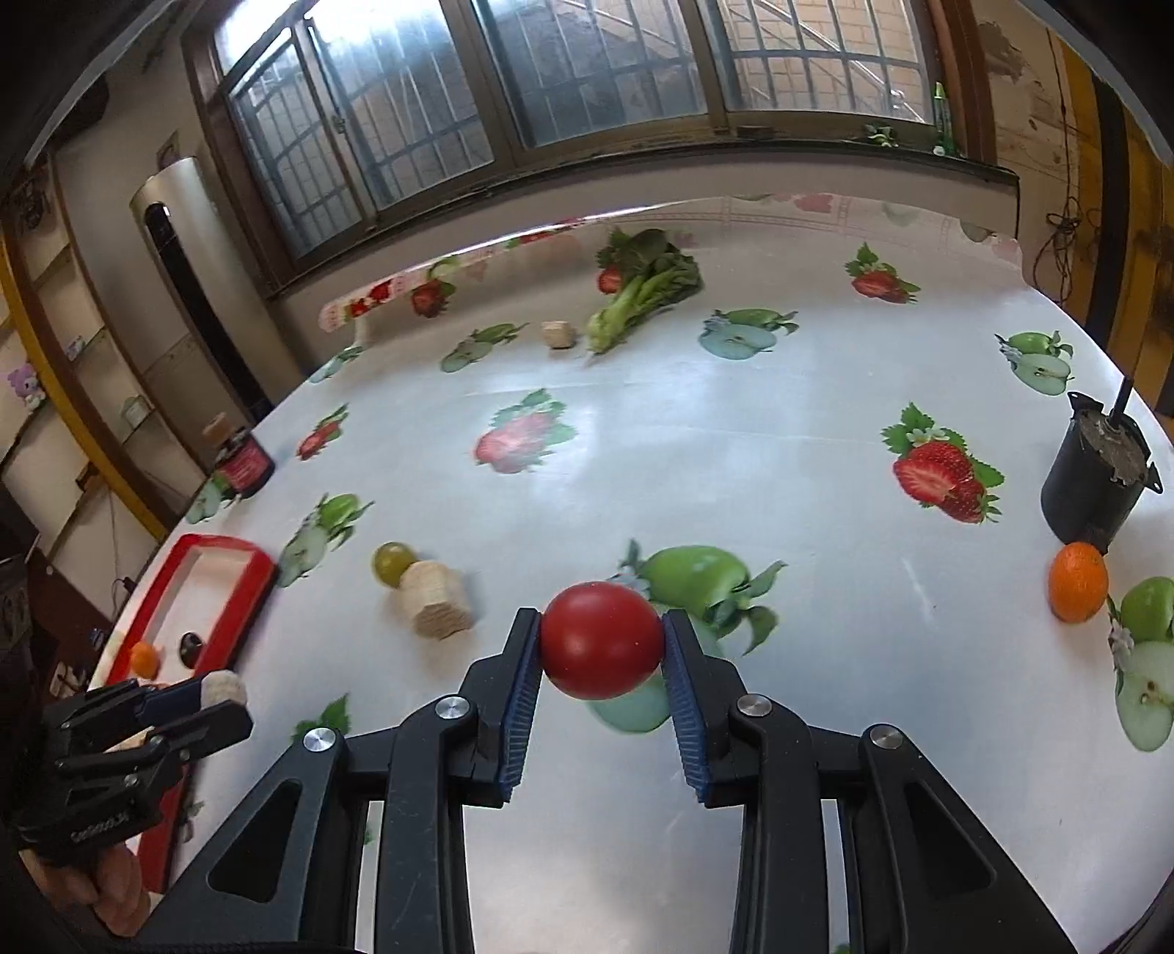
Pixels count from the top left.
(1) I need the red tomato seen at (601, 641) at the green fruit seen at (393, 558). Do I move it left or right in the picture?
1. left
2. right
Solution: 1
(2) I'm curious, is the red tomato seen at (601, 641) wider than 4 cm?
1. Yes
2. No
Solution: 2
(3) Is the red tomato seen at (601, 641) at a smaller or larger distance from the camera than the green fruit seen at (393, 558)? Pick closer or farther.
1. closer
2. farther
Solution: 1
